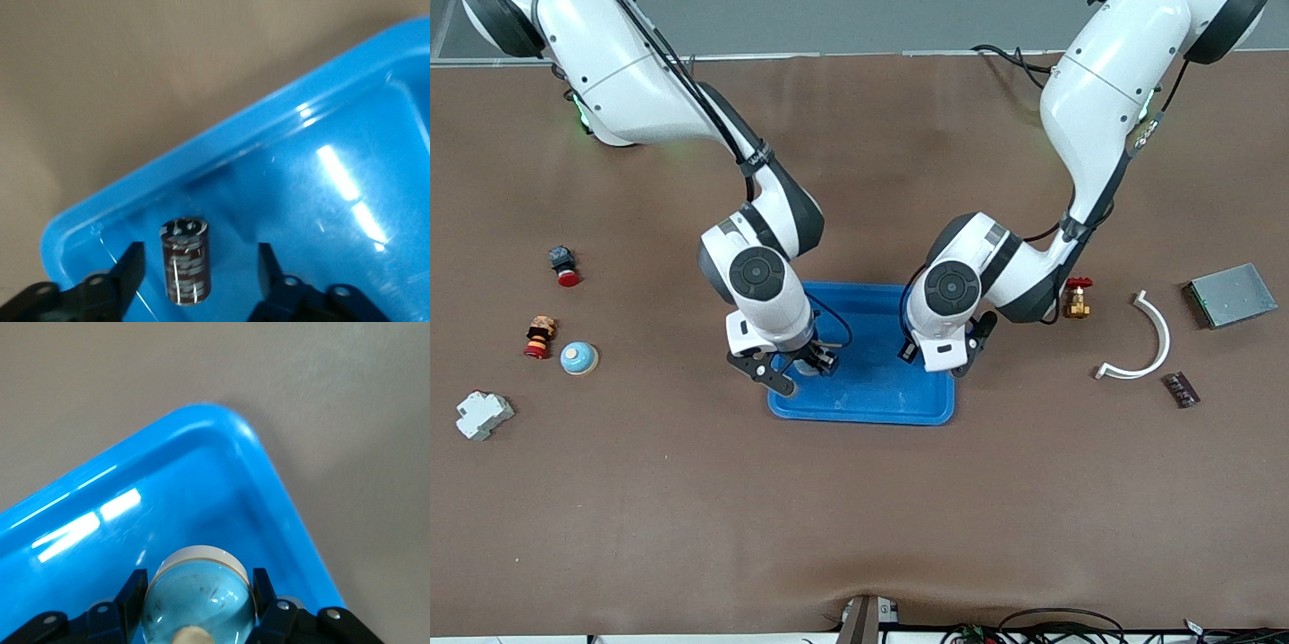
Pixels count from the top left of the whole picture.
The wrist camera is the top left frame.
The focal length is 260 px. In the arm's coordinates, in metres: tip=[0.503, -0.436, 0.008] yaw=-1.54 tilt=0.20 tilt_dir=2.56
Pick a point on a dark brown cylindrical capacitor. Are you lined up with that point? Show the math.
Dark brown cylindrical capacitor: pixel (186, 262)
Where the gripper would land: (200, 262)
Error right in the image ≈ -0.001 m
Error up in the image ≈ 0.018 m
Image right, in the arm's axes = (cos(yaw), sin(yaw)) = (cos(-1.54), sin(-1.54)) = (0.031, -1.000)
Image up, in the arm's axes = (-sin(yaw), cos(yaw)) = (1.000, 0.031)
Move = error right × image right + error up × image up = -0.001 × (0.031, -1.000) + 0.018 × (1.000, 0.031) = (0.018, 0.002) m
New position = tip + move = (0.503, -0.436) + (0.018, 0.002) = (0.521, -0.434) m
Distance to move = √(0.018² + 0.002²) = 0.018 m
Lined up (within 0.02 m)? 0.018 < 0.02, so yes
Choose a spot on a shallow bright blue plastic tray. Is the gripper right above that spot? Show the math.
Shallow bright blue plastic tray: pixel (282, 134)
Where the gripper would land: (200, 262)
Error right in the image ≈ 0.048 m
Error up in the image ≈ 0.080 m
Image right, in the arm's axes = (cos(yaw), sin(yaw)) = (cos(-1.54), sin(-1.54)) = (0.031, -1.000)
Image up, in the arm's axes = (-sin(yaw), cos(yaw)) = (1.000, 0.031)
Move = error right × image right + error up × image up = 0.048 × (0.031, -1.000) + 0.080 × (1.000, 0.031) = (0.081, -0.046) m
New position = tip + move = (0.503, -0.436) + (0.081, -0.046) = (0.584, -0.482) m
Distance to move = √(0.081² + (-0.046)²) = 0.093 m
Lined up (within 0.02 m)? 0.093 ≥ 0.02, so no
